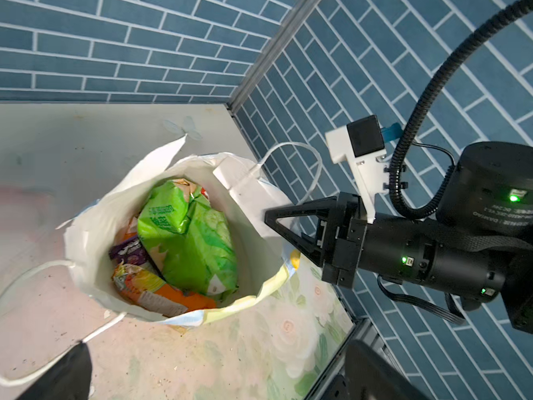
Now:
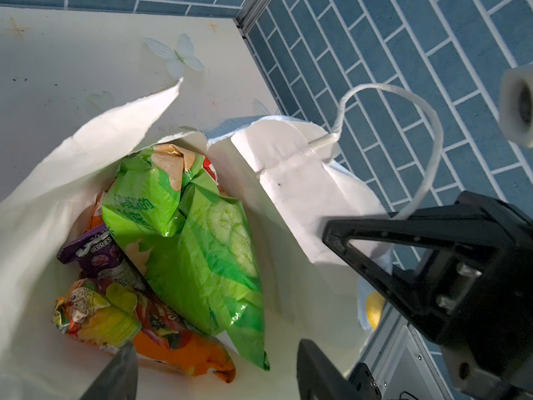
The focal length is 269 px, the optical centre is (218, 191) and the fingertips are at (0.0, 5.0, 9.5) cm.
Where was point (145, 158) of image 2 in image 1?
[169, 183]
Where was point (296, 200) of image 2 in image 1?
[249, 202]
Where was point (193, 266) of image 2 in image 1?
[196, 244]
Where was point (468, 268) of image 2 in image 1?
[323, 222]
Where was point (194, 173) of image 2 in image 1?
[196, 195]
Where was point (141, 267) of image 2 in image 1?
[159, 264]
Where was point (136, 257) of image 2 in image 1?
[157, 256]
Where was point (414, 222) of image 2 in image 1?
[304, 205]
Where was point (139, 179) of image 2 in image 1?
[166, 193]
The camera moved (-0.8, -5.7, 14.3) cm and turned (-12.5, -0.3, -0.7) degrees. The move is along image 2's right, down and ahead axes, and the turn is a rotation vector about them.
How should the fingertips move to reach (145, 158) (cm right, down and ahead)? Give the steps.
Same point in image 1: (169, 183)
Lens distortion: small, but non-square pixels can throw off triangulation
Depth by eye: about 19.0 cm
Right of the camera = (x - centre x) * depth / focal length = (145 - 218) * 19.0 / 269 = -5.2 cm
Down from the camera = (y - centre y) * depth / focal length = (158 - 191) * 19.0 / 269 = -2.3 cm
Offset = (right, down, depth) - fingertips = (-5.2, -2.3, 19.0) - (0.0, 5.0, 9.5) = (-5.2, -7.3, 9.5) cm
If I closed now, would that point be between the fingertips? no
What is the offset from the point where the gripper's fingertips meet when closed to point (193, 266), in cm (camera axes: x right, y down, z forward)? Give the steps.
Same point in image 1: (196, 244)
Lens distortion: small
Without the rotation = (196, 244) rotated by (12.5, 0.3, 0.7) degrees = (198, 184)
Disparity in y = 184 - 266 = -82 px
Pixels from centre = 184 - 191 = -7 px
Depth = (focal length * move down - pixels from centre * move ahead) / disparity = (269 * (-5.7) - (-7) * 14.3) / (-82) = (-1533.3 - (-100.1)) / (-82) = -1433.2 / (-82) = 17.5 cm
Right of the camera: about -1.6 cm
Down from the camera: about 4.5 cm
Offset = (right, down, depth) - fingertips = (-1.6, 4.5, 17.5) - (0.0, 5.0, 9.5) = (-1.6, -0.5, 8.0) cm
If I closed now, would that point be between the fingertips? no
